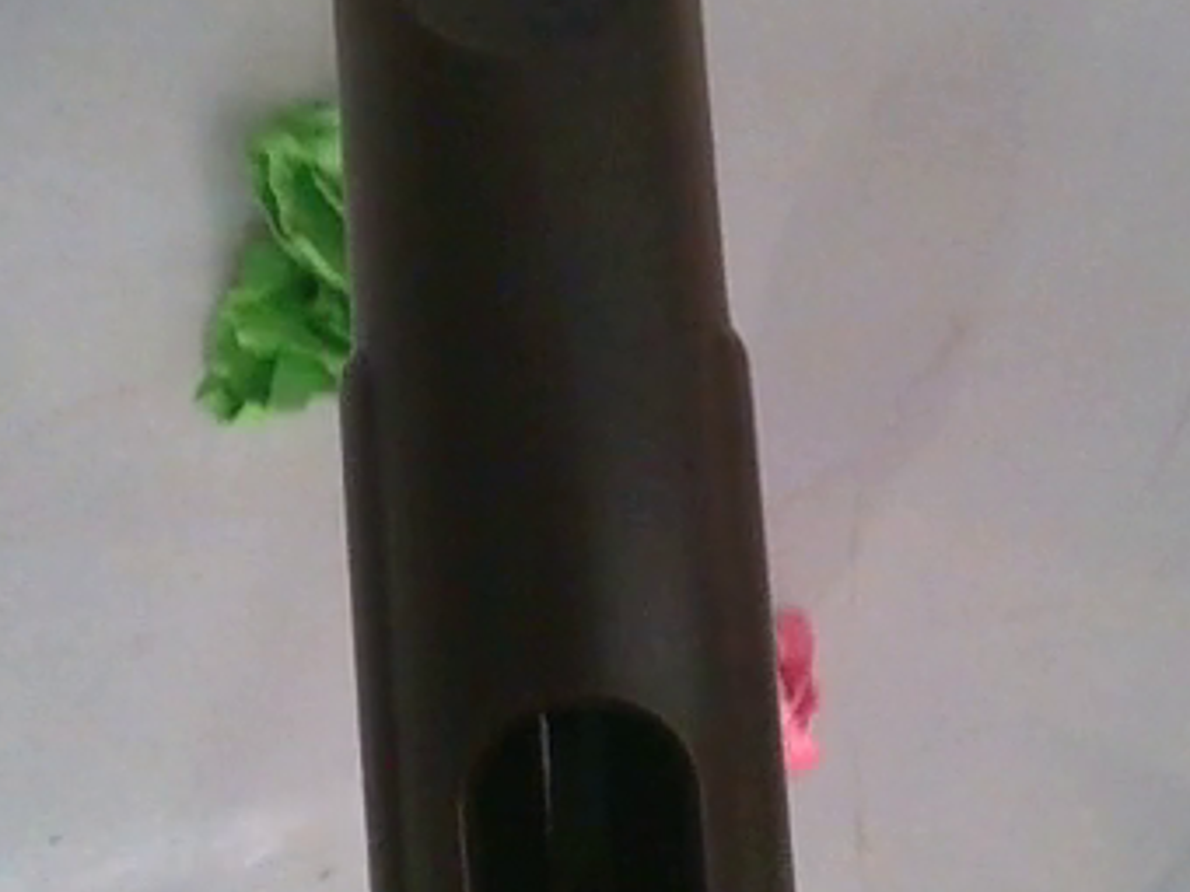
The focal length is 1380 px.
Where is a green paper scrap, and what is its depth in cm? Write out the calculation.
Position in the image: (278, 348)
Edges: (265, 415), (323, 102)
Size in pixels = sqrt((323 - 265)**2 + (415 - 102)**2) = 318 px
Real size ~ 5.9 cm
Distance = focal length * real size / size in pixels = 1380 * 5.9 / 318 = 25.6 cm
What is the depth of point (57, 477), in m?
0.257
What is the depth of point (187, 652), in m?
0.279
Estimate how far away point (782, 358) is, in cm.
34.1
